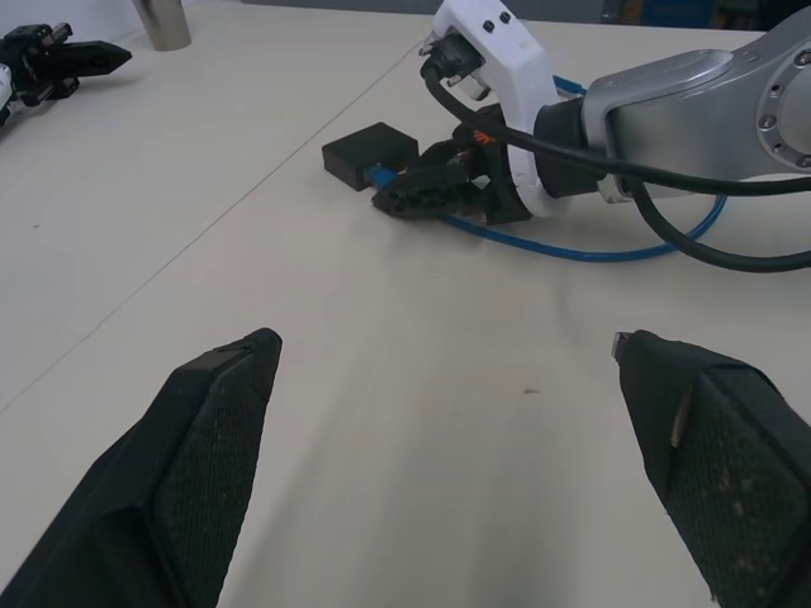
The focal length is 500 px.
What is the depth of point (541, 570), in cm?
16.7
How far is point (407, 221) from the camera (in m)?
0.310
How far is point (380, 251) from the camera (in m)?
0.292
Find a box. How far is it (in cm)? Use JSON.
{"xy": [370, 152], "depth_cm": 34.3}
